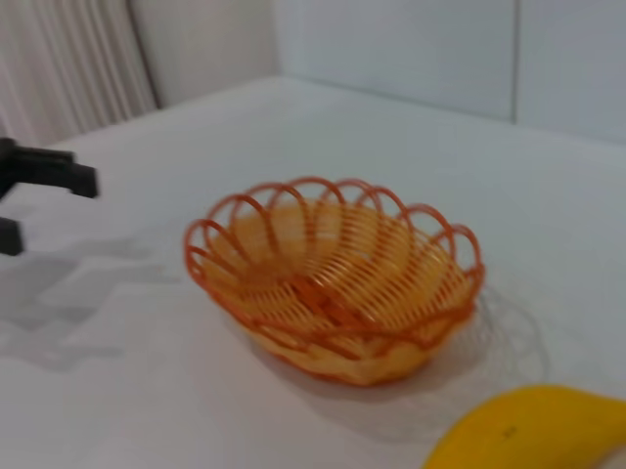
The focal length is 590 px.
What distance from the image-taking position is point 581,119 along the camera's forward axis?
0.460m

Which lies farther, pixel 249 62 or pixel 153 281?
pixel 249 62

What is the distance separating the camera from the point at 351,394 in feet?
0.851

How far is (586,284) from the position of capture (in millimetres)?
300

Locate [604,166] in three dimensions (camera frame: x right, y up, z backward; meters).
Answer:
(0.197, 0.048, -0.414)

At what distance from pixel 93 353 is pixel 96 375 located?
0.021m

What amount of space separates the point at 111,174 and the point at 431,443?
0.441 meters

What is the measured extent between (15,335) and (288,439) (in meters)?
0.195

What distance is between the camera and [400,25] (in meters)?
0.588

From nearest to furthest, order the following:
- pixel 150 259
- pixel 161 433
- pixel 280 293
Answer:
1. pixel 161 433
2. pixel 280 293
3. pixel 150 259

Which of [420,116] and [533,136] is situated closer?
[533,136]

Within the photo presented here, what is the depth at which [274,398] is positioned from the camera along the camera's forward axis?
0.870 ft

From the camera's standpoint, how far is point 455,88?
1.834 ft

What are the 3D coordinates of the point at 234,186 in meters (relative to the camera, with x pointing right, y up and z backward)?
(-0.071, 0.042, -0.495)

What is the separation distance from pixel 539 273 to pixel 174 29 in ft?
4.711

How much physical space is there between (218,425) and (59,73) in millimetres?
1679

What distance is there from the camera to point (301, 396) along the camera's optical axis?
263mm

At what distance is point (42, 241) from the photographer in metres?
0.457

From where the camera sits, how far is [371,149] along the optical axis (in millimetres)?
518

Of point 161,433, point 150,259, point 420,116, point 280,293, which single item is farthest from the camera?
point 420,116

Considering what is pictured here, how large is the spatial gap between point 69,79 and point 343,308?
64.97 inches

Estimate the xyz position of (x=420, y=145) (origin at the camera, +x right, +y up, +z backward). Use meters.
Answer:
(0.086, 0.078, -0.508)

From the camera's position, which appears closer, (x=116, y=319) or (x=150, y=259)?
(x=116, y=319)
